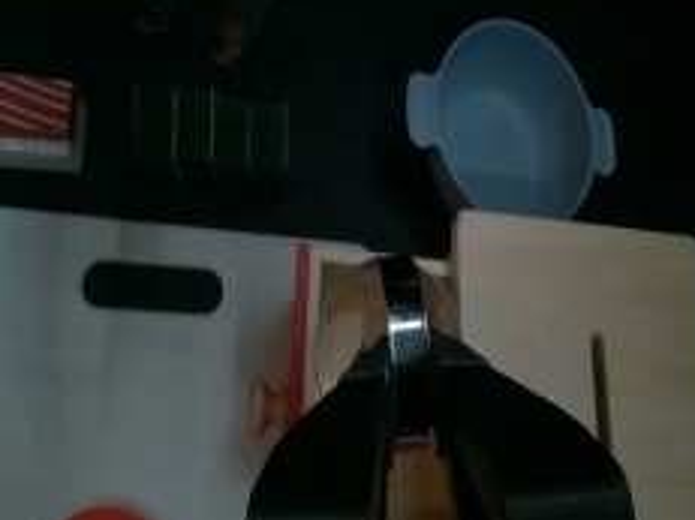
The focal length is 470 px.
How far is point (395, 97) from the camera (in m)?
0.358
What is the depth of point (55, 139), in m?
0.269
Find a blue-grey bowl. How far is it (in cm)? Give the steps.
Pixel: (512, 121)
Opposite edges: (439, 183), (576, 79)
Span in pixels = √((576 - 439)² + (183 - 79)²) = 172 px
Actual span ≈ 12.2 cm
Distance = focal length · actual span / span in pixels = 470 · 12.2 / 172 = 33.3 cm
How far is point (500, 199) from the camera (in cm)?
34.8
